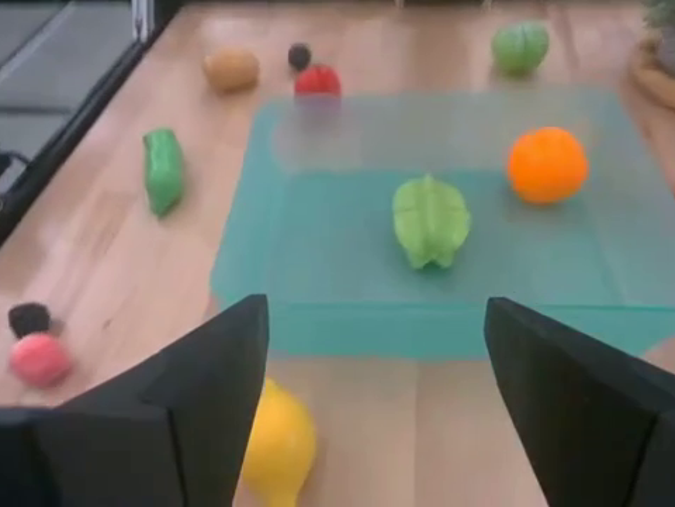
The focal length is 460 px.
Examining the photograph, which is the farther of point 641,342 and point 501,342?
point 641,342

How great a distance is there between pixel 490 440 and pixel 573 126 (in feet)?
0.773

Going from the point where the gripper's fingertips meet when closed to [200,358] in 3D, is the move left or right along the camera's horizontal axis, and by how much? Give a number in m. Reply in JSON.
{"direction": "left", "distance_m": 0.031}

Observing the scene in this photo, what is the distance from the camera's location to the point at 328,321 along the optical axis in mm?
236

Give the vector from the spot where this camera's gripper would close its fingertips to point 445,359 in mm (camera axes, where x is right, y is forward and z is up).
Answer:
(55, 164, -45)

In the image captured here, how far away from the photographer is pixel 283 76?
0.482 meters

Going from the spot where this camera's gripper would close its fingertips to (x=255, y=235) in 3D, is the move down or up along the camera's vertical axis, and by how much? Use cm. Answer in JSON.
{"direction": "up", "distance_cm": 3.0}

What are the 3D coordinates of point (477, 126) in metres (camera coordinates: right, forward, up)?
(0.106, 0.347, 0.097)

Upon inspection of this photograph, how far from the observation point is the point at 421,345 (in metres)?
0.259

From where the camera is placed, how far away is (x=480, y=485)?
8.99 inches

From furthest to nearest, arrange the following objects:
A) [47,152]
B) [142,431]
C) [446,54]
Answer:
[446,54], [47,152], [142,431]

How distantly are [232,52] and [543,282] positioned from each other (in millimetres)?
355

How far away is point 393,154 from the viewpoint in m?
0.367

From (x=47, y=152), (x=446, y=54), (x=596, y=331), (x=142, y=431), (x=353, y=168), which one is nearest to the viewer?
(x=142, y=431)

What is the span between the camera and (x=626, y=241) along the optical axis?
300mm

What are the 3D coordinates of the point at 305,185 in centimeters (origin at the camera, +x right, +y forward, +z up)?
(-2.6, 37.6, 5.6)

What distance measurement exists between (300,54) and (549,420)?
46.4 cm

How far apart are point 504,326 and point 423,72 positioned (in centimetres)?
42.8

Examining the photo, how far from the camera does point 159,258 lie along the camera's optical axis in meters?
0.340

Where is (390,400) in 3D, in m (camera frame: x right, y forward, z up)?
(0.030, 0.260, -0.083)

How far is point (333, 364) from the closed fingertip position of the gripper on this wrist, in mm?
174

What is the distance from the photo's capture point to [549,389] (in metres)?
0.081

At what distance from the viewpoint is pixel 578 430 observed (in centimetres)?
7.3

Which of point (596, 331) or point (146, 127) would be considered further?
point (146, 127)

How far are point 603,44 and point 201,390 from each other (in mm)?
563

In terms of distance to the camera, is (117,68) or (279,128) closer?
(279,128)

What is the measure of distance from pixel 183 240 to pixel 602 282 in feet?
0.981
